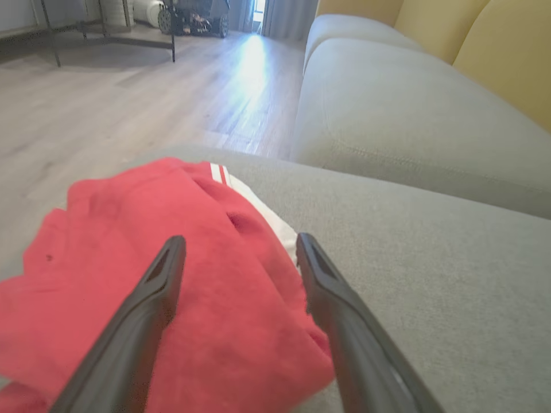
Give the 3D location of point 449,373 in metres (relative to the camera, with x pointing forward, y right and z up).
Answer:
(0.161, 0.097, -0.094)

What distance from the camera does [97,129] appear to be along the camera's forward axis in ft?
3.423

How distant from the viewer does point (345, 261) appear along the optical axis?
21.7 cm

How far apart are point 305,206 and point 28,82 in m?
1.776

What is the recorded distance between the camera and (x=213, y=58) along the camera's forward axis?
6.991 ft

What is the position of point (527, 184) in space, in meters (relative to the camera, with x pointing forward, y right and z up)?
(0.490, 0.404, 0.035)

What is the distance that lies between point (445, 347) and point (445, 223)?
0.463 feet

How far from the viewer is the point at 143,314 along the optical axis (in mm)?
67

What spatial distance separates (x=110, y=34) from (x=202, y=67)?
1082 mm

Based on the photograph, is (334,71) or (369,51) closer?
(334,71)

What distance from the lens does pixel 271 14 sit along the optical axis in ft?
10.242

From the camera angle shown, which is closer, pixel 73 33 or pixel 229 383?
pixel 229 383

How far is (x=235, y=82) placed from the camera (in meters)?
1.732

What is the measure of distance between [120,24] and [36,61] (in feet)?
3.850

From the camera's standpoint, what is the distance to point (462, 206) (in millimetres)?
323

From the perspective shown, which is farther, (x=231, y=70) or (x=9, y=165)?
(x=231, y=70)

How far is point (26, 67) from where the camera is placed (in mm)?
1437
